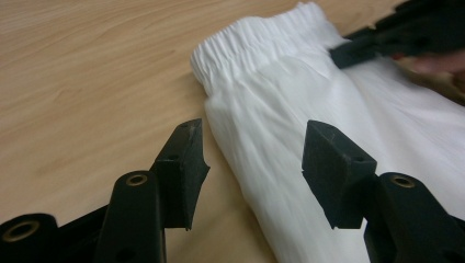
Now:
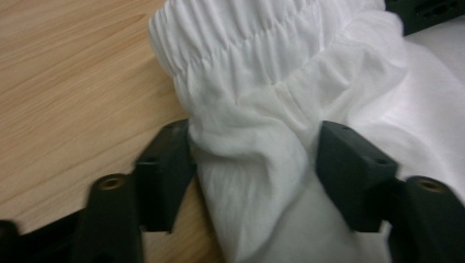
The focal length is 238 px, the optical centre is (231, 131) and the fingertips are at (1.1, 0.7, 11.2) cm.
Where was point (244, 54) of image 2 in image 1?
[236, 62]
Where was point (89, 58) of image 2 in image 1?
[142, 74]
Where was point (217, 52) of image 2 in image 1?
[223, 61]
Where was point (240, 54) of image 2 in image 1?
[235, 62]
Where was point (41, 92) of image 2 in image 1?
[115, 92]
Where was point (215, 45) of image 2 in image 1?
[222, 58]
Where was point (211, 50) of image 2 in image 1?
[220, 61]
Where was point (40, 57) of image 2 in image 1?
[112, 73]
